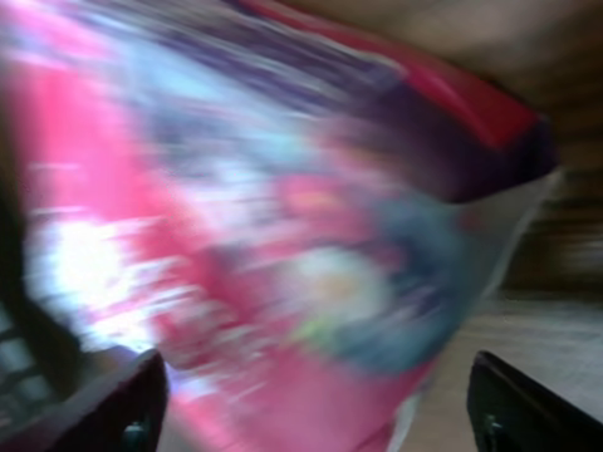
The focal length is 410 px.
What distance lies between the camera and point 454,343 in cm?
12.4

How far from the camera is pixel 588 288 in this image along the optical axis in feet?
0.31

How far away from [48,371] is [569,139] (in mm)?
409

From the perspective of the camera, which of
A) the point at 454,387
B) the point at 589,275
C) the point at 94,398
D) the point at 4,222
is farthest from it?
the point at 4,222

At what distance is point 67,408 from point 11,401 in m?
0.34

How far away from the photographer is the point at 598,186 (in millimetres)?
85

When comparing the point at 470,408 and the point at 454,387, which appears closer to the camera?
the point at 470,408

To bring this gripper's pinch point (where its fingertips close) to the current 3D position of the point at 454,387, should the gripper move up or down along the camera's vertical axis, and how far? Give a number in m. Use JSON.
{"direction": "down", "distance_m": 0.018}

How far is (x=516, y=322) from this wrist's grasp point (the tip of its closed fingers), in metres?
0.06

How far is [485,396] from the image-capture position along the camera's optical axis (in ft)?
0.28

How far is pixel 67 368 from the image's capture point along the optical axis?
1.204ft

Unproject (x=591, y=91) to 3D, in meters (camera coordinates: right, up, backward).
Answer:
(0.058, 0.027, -0.079)

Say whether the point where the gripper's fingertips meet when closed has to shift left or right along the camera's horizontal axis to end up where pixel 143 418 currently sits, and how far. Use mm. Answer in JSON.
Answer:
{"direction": "left", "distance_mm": 35}

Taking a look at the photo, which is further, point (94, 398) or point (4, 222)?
point (4, 222)

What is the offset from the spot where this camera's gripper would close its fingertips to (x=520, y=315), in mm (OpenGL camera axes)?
(56, 10, -12)

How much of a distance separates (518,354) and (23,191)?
365mm

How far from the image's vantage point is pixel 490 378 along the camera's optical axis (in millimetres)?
82

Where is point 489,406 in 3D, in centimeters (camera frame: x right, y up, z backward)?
(3.9, -3.7, -8.2)

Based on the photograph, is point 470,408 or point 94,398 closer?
point 94,398

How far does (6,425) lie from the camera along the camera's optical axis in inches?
12.81

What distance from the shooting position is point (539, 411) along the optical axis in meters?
0.07

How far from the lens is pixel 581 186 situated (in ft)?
0.28

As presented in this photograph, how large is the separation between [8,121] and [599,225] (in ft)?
1.14

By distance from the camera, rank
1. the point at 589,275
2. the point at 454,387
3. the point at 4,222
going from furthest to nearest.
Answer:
the point at 4,222, the point at 454,387, the point at 589,275

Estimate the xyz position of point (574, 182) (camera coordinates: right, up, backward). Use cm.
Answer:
(6.0, 1.0, -8.7)

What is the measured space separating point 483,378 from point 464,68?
0.07 meters

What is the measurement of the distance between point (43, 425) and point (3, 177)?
1.185ft
